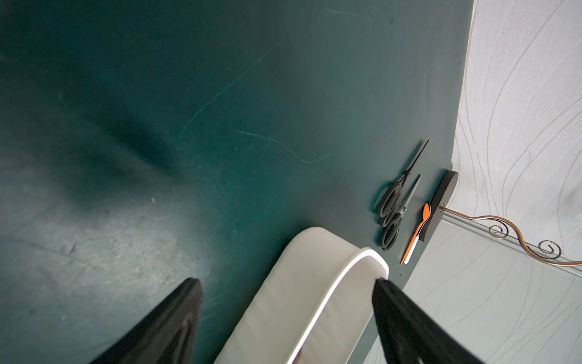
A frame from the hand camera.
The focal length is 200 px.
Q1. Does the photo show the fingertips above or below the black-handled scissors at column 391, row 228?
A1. below

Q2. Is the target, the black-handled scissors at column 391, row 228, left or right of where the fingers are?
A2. right

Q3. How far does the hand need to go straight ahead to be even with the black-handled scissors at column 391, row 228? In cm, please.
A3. 25.4

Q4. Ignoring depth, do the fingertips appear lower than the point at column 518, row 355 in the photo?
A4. no

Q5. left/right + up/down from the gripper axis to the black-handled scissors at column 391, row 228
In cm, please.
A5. right by 20.4 / down by 17.9

